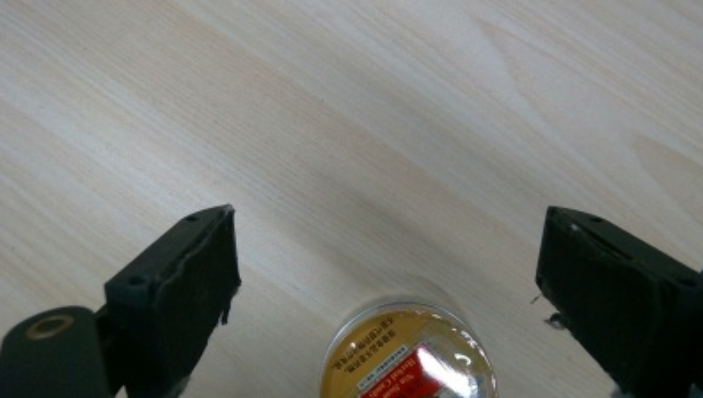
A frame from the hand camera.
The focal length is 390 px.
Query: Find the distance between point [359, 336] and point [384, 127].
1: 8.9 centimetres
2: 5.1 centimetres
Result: 1
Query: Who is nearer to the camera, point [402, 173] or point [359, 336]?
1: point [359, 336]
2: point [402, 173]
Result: 1
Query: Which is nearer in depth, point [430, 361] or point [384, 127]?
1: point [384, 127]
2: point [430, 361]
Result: 2
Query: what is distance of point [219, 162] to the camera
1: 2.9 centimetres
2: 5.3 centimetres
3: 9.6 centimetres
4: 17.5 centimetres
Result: 4
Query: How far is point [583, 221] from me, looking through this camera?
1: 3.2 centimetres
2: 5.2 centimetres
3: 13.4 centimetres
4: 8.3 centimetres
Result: 4
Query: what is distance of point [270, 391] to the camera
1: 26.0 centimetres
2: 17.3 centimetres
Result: 2
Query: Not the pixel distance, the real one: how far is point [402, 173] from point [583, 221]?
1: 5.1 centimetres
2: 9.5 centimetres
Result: 2
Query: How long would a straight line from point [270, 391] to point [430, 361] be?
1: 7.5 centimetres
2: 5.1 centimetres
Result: 1
